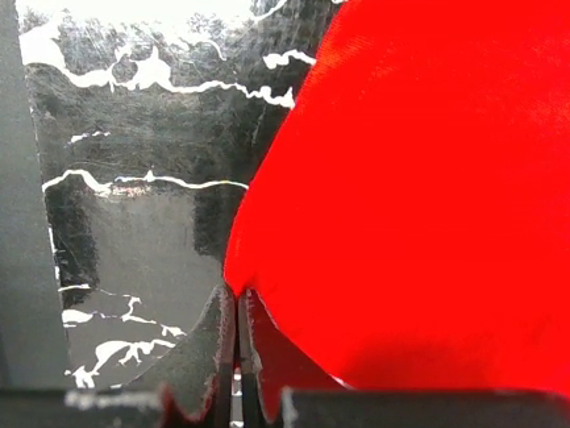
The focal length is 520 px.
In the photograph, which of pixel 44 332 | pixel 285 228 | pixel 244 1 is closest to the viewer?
pixel 244 1

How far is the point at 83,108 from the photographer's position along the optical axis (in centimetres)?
13.7

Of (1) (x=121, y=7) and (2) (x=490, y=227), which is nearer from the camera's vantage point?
(1) (x=121, y=7)

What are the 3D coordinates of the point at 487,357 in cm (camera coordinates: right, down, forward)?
(6.5, 4.6, 17.0)

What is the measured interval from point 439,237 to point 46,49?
119mm

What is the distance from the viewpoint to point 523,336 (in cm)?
16.8

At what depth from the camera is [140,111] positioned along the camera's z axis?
0.137 meters

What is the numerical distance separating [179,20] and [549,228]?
0.117m

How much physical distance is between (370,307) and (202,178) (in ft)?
0.212

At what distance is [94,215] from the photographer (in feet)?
0.492

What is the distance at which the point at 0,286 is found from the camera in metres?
0.179

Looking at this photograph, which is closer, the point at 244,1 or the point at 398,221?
the point at 244,1

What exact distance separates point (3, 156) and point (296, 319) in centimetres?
10.6

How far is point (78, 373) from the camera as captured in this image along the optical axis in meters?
0.175

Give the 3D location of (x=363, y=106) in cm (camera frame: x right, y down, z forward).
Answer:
(2.0, -2.8, 13.5)

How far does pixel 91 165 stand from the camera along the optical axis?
5.64 inches

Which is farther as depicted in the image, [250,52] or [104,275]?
[104,275]

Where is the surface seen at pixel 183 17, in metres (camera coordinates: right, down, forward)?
(-0.025, -0.049, 0.127)

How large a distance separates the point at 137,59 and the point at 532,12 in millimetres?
96

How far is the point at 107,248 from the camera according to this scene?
0.154 m

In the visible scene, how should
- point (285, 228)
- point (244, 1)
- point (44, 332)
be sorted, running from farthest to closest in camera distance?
point (44, 332) > point (285, 228) > point (244, 1)

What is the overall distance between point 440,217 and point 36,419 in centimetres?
13.3

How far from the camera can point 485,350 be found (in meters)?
0.169
